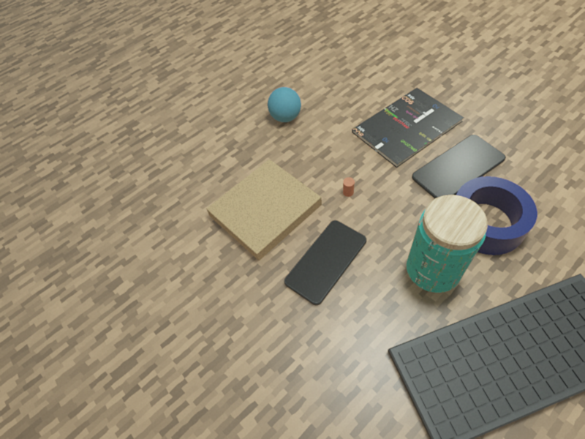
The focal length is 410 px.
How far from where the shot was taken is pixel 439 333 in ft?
1.801

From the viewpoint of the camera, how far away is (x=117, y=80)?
94.6cm

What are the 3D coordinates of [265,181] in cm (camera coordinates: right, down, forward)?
(-4.8, -6.7, 71.0)

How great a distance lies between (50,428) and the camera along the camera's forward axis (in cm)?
54.0

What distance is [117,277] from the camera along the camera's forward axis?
0.657m

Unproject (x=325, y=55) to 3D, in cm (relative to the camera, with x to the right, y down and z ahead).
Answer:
(7.5, -37.6, 93.0)

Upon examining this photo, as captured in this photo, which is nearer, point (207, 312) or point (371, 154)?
point (207, 312)

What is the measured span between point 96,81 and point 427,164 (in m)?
0.771

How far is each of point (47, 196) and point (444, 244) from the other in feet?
2.316

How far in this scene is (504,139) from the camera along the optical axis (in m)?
0.745

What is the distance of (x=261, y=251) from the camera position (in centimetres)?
63.6

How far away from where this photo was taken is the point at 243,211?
2.222ft

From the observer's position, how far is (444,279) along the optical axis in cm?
55.3

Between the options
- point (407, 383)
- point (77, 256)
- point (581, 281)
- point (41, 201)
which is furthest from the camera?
point (41, 201)

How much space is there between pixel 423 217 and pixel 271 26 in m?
0.726

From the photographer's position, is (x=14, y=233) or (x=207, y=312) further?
(x=14, y=233)

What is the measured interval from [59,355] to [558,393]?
0.673 metres
